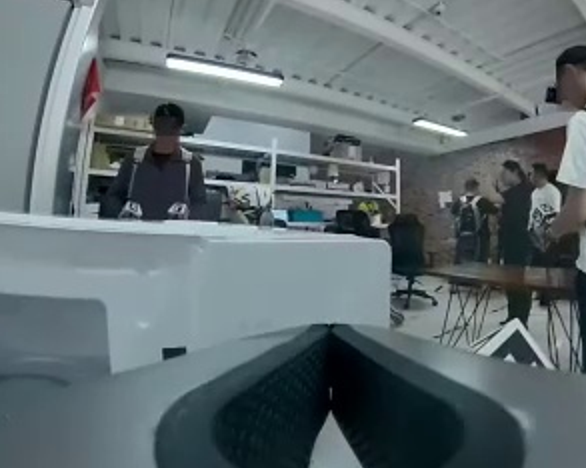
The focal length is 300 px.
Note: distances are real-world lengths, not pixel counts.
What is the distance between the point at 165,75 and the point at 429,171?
370.0 centimetres

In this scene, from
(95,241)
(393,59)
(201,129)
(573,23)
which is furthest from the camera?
(201,129)

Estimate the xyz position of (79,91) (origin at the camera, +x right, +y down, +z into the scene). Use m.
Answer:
(-0.508, -0.308, 0.591)

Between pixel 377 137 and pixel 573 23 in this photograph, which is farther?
pixel 377 137

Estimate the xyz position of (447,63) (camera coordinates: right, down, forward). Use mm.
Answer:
(1479, -1656, 2386)

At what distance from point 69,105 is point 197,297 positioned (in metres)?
0.617

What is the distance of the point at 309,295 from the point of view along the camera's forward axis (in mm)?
135

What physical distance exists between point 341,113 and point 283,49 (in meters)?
1.372

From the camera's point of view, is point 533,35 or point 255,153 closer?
point 533,35

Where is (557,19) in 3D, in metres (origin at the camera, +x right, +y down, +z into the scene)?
(2.247, -1.812, 1.578)

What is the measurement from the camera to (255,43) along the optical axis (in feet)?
8.720

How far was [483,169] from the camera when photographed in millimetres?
3460

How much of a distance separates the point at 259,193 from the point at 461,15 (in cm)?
224.2

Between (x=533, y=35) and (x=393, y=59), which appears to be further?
(x=393, y=59)

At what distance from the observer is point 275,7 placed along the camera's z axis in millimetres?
2101

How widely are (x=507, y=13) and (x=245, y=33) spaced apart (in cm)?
240.2

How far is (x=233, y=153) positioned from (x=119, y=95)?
151.1cm

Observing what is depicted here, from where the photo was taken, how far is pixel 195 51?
2831mm

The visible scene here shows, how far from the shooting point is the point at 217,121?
3856mm

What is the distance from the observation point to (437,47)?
233.0cm

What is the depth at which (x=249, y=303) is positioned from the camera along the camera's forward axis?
0.126m

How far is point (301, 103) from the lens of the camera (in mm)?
3747

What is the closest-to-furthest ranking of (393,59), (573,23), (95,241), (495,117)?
1. (95,241)
2. (573,23)
3. (393,59)
4. (495,117)
